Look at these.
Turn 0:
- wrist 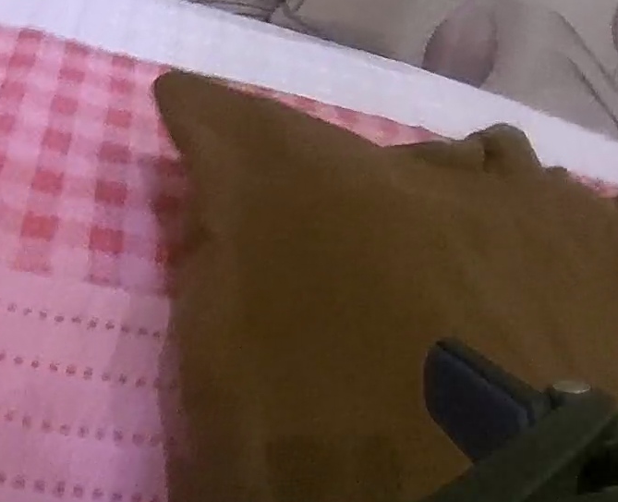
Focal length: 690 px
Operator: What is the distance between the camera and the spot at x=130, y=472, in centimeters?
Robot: 18.8
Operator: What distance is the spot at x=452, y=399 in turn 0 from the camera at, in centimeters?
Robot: 13.2
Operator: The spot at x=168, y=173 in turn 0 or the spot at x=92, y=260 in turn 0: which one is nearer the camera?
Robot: spot at x=92, y=260 in turn 0
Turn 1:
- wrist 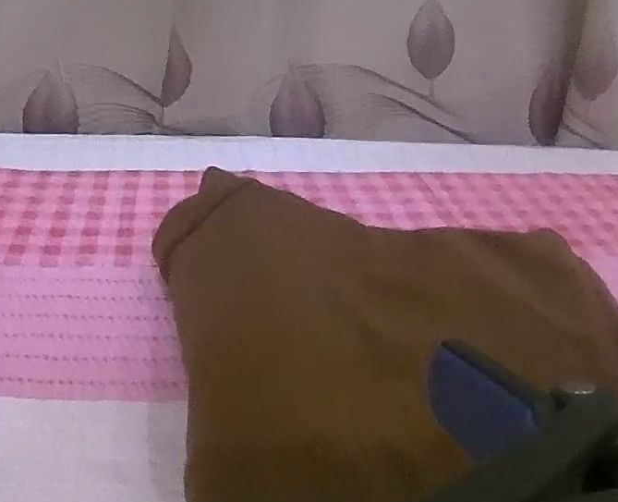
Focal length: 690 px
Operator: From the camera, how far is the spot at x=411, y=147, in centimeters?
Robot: 69.1
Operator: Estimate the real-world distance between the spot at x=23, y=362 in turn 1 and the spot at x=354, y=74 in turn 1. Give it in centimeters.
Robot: 44.8
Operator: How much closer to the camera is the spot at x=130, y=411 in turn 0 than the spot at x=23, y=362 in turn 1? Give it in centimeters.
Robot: 15.0
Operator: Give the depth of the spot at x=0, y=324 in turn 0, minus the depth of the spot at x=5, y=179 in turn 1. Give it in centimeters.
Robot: -34.1
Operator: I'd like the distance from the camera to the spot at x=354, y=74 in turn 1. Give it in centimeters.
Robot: 67.2
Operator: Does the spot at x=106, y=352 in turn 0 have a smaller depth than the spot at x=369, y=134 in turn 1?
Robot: Yes.
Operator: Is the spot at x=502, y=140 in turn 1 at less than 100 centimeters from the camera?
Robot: Yes.
